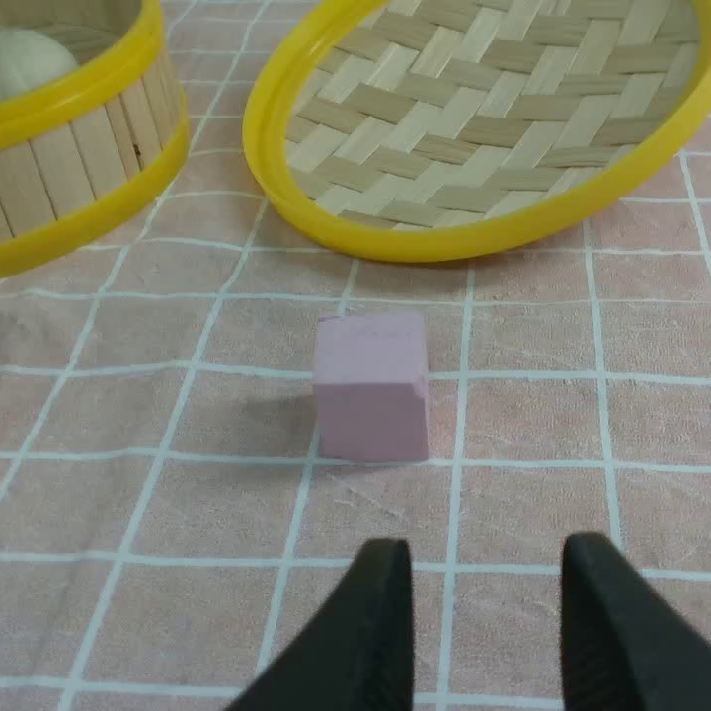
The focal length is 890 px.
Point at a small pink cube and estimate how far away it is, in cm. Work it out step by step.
Pixel: (369, 354)
Endpoints: (369, 315), (372, 461)
Apparent span = sqrt((372 - 369)**2 + (461 - 315)**2) = 146 px
Real span ~ 4.7 cm
Depth = focal length * real span / apparent span = 890 * 4.7 / 146 = 28.7 cm
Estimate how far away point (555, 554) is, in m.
0.260
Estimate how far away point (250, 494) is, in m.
0.282
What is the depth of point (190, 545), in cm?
26.8
